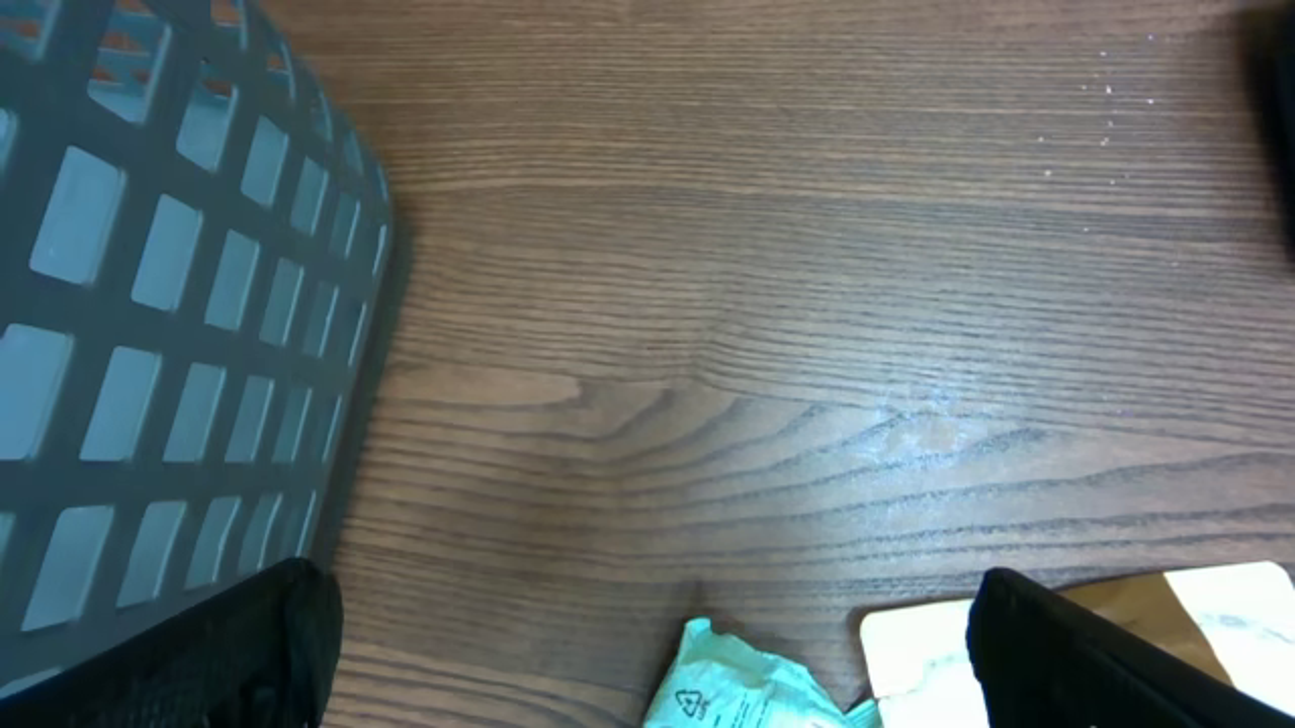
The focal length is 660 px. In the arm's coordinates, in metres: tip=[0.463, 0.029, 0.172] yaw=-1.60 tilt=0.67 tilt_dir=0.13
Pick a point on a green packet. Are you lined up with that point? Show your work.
Green packet: pixel (735, 686)
Going straight down, the gripper lands at: (697, 535)
Error right in the image ≈ 0.015 m
Error up in the image ≈ -0.052 m
Image right, in the arm's axes = (cos(yaw), sin(yaw)) = (cos(-1.60), sin(-1.60)) = (-0.029, -1.000)
Image up, in the arm's axes = (-sin(yaw), cos(yaw)) = (1.000, -0.029)
Move = error right * image right + error up * image up = 0.015 * (-0.029, -1.000) + (-0.052) * (1.000, -0.029) = (-0.052, -0.013) m
New position = tip + move = (0.463, 0.029) + (-0.052, -0.013) = (0.411, 0.016) m
Distance to move = sqrt((-0.052)^2 + (-0.013)^2) = 0.054 m
Lined up (within 0.02 m)? 0.054 >= 0.02, so no
